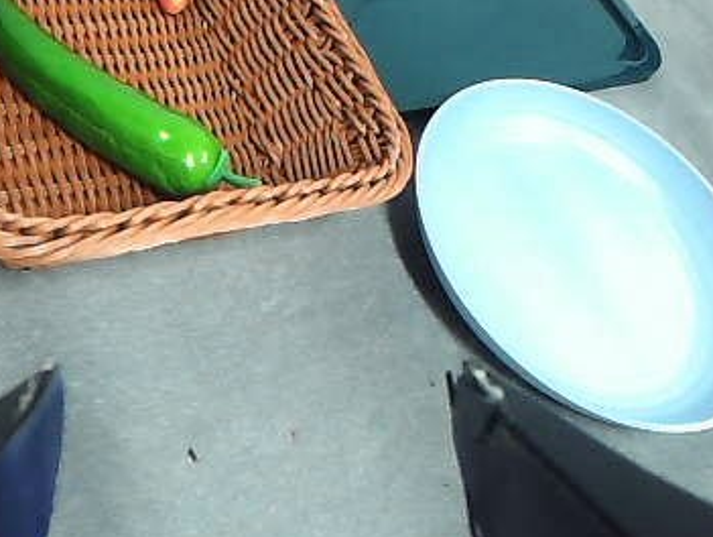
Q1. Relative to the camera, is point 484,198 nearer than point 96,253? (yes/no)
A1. No.

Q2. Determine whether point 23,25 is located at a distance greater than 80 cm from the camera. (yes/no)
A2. No.

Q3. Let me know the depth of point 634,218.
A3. Along the camera's viewing axis, point 634,218 is 51.3 cm out.

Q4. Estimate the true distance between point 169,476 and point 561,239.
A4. distance from point 169,476 to point 561,239 is roughly 24.4 cm

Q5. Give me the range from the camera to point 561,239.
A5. Point 561,239 sits 48.0 cm from the camera.

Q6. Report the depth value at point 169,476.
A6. The distance between the lens and point 169,476 is 33.0 cm.

